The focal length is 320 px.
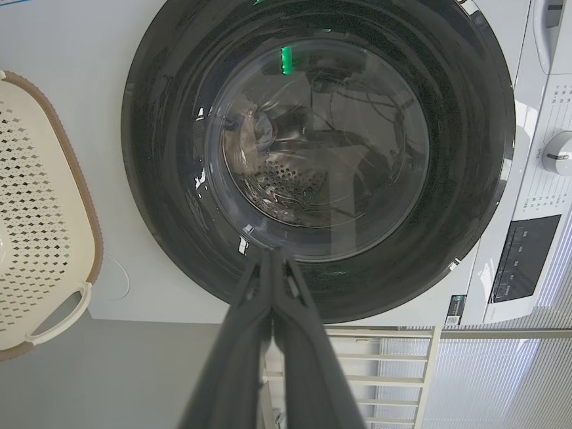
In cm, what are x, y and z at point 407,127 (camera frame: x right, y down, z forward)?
(14.7, -10.5, 38.5)

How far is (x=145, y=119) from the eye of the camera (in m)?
0.36

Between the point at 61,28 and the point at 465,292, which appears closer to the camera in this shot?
the point at 61,28

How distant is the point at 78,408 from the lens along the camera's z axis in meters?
0.57

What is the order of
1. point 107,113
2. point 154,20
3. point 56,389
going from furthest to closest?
point 56,389 → point 107,113 → point 154,20

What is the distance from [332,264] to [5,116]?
17.81 inches

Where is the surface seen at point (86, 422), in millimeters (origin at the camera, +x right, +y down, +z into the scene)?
(-374, 391, 590)

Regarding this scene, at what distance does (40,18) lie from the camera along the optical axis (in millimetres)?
352

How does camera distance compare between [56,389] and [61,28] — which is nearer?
[61,28]

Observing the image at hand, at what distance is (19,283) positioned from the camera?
41.3 centimetres

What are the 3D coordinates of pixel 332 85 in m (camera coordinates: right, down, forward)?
(0.057, -0.159, 0.387)

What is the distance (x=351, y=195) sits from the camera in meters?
0.44

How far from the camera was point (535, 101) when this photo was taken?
1.128ft

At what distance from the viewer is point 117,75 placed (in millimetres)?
374

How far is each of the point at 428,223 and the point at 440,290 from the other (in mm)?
131

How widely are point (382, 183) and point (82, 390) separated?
640 mm

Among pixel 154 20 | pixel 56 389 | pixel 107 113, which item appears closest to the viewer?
pixel 154 20

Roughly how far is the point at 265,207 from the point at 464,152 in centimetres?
26.8

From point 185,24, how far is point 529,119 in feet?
1.28

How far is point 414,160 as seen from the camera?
0.40m

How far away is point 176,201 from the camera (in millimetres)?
409

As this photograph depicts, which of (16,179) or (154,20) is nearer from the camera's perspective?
(154,20)

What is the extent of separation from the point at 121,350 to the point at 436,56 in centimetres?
79.7
